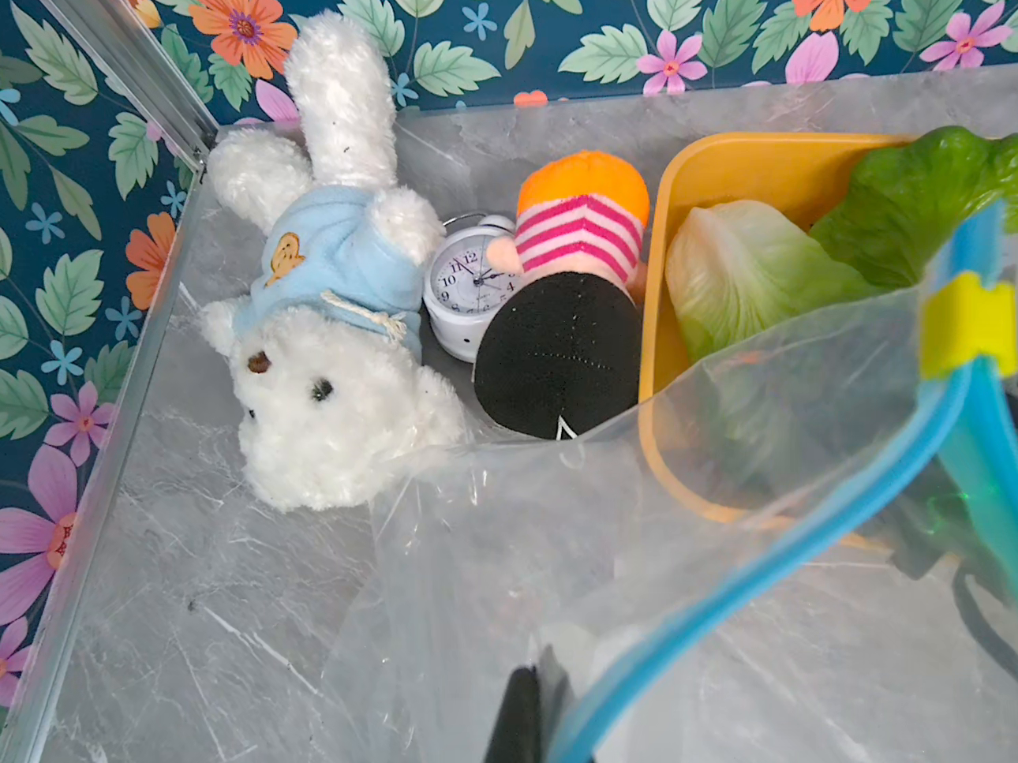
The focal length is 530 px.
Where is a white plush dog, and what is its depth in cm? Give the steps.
Position in the image: (344, 402)
Opposite edges: (295, 41), (348, 504)
Size in the image = sqrt((348 - 295)^2 + (504 - 41)^2) = 466 px
Actual size: about 28.0 cm
Distance from the camera = focal length * actual size / size in the image = 530 * 28.0 / 466 = 31.8 cm
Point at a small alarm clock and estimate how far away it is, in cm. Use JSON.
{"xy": [470, 289], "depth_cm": 37.6}
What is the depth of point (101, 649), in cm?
35.2
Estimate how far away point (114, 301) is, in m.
0.473
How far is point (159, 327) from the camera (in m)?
0.446
